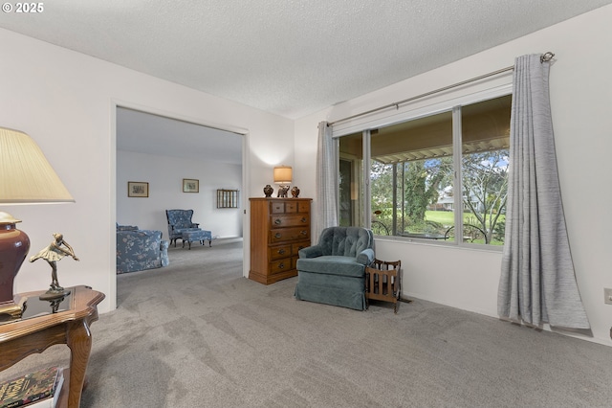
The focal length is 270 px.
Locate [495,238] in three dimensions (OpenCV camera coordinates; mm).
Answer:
(1881, 346, 2635)

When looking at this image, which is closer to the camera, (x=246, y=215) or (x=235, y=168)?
(x=246, y=215)

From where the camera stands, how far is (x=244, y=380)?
1.60 m

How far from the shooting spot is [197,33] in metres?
2.29

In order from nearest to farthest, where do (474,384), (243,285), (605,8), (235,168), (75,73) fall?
1. (474,384)
2. (605,8)
3. (75,73)
4. (243,285)
5. (235,168)

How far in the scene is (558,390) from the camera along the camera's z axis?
1505 millimetres

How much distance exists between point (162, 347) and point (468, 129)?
3.46 meters

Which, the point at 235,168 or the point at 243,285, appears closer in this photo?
the point at 243,285

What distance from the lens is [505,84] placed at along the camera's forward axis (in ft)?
8.09

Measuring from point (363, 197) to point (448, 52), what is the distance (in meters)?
1.87

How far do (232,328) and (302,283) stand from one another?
2.97ft

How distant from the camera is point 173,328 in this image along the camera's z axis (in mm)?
2283

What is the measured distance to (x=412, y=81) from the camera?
10.2 feet

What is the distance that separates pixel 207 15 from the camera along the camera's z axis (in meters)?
2.09

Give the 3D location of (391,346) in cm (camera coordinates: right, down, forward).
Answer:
(64, 106, 198)

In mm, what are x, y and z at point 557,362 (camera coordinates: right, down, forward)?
(1682, 1057, 1775)

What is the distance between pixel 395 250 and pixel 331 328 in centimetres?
140

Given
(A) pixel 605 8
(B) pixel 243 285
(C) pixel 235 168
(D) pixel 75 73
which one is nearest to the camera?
(A) pixel 605 8

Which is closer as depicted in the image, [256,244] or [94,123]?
[94,123]

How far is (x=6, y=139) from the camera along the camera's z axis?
3.85ft

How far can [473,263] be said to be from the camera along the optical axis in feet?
8.71

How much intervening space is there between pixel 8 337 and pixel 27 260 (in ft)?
5.87

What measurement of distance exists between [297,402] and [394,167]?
2.81 meters
